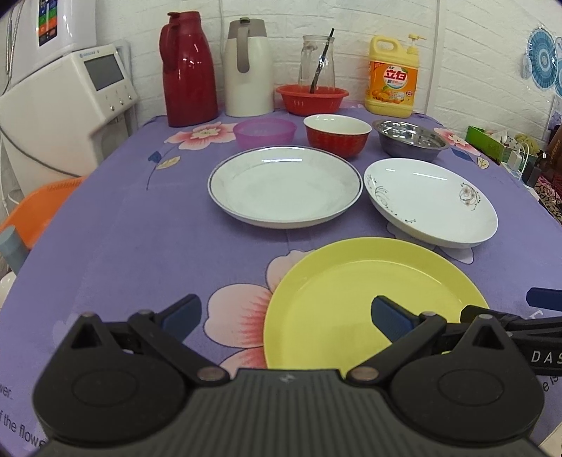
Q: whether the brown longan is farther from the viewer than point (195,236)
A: There isn't a brown longan in this view.
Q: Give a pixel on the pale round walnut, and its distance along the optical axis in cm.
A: I'd need a view that shows the pale round walnut, and this one doesn't.
Q: How far away does point (333,24) sit from the point where this was shot? Give it in cm. Use a full sentence.
A: The distance between the lens and point (333,24) is 55.7 cm.
Q: Find the yellow detergent bottle and give the pixel.
A: (392,77)
Q: Locate the red thermos and estimate the distance from the camera (cm).
A: (187,70), 48.9 cm
